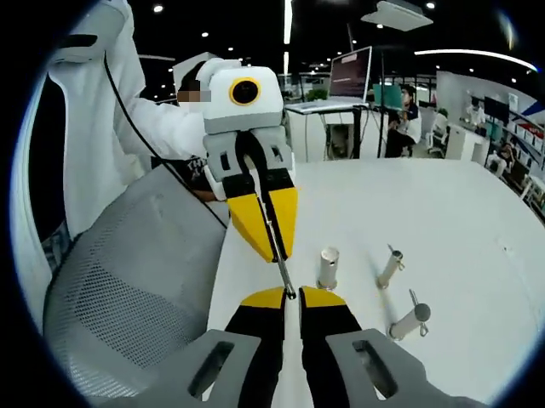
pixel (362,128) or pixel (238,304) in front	Pixel (238,304).
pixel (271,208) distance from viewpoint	125 millimetres.
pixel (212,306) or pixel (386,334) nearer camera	Pixel (386,334).
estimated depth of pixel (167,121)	230 millimetres.
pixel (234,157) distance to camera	144 millimetres.
